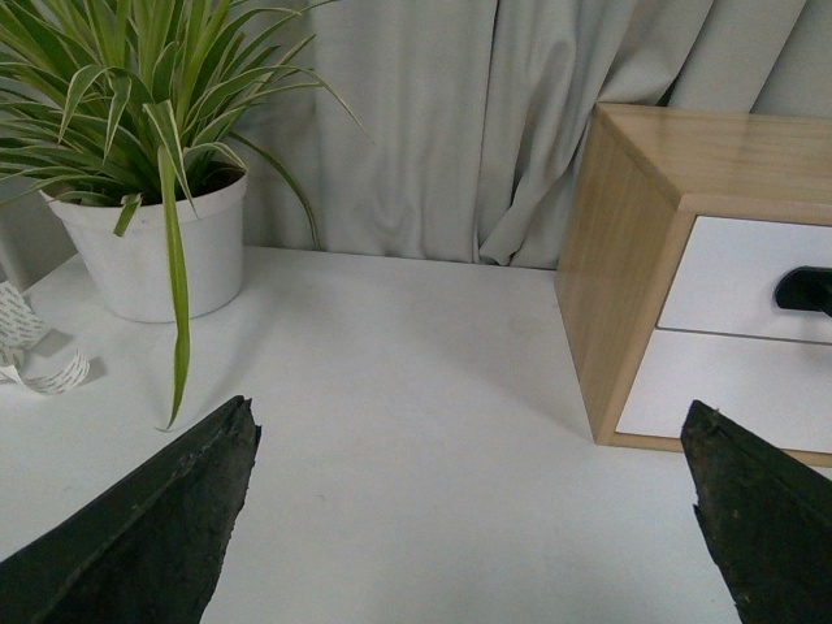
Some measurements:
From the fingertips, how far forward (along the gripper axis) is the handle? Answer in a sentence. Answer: The approach-axis offset between the TCP and the handle is 199 millimetres.
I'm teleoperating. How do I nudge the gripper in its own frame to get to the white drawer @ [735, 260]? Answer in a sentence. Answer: The TCP reaches the white drawer @ [735, 260] after a tool-frame translation of 183 millimetres right, 58 millimetres down and 207 millimetres forward.
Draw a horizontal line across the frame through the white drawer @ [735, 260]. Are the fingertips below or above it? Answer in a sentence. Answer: In the frame, the fingertips are below the white drawer @ [735, 260].
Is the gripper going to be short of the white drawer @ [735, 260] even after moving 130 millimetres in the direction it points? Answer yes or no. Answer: yes
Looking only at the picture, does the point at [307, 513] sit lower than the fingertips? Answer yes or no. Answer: Yes.
